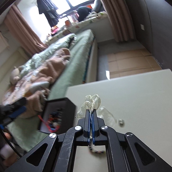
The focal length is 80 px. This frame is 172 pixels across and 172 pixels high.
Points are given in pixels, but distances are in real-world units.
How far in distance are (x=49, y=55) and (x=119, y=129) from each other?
879 mm

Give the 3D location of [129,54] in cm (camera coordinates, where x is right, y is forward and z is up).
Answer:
(62.5, 101.8, 47.4)

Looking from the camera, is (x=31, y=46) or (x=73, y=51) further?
(x=31, y=46)

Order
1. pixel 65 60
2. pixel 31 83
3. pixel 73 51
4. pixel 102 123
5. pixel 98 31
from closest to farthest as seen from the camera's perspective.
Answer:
pixel 102 123 → pixel 31 83 → pixel 65 60 → pixel 73 51 → pixel 98 31

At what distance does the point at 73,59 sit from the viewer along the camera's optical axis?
22.05 inches

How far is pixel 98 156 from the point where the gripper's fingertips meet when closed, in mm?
127

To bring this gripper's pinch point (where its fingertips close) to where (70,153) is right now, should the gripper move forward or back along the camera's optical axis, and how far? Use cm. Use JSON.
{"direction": "back", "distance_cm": 8.3}

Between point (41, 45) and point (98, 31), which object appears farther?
point (41, 45)

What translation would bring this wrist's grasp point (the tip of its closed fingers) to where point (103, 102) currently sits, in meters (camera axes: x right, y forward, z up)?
(0.045, 0.111, -0.005)

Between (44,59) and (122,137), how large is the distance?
3.108ft

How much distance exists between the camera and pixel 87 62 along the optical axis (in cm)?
72.6

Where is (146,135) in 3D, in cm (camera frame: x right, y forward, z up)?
(14.0, 12.2, -11.2)

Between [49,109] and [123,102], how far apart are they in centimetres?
25.3

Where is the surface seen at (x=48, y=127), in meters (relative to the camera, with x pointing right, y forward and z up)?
(-0.124, 0.219, -0.133)

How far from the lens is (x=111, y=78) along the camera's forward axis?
890mm

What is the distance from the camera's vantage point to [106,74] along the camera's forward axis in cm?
96.1

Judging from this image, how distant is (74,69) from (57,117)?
301 mm

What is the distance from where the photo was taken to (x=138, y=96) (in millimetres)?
196

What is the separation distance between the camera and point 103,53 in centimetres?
130.1

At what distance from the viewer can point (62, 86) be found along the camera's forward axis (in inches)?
15.26

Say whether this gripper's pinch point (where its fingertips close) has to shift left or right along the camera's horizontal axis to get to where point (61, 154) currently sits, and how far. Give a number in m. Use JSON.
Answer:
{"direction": "left", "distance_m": 0.026}

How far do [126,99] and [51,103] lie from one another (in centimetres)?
24.8

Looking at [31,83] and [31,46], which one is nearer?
[31,83]

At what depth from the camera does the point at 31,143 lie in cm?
24.0

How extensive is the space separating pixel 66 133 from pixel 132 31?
170.5cm

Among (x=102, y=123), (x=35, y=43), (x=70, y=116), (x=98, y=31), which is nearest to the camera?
(x=102, y=123)

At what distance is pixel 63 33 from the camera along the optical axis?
1431 mm
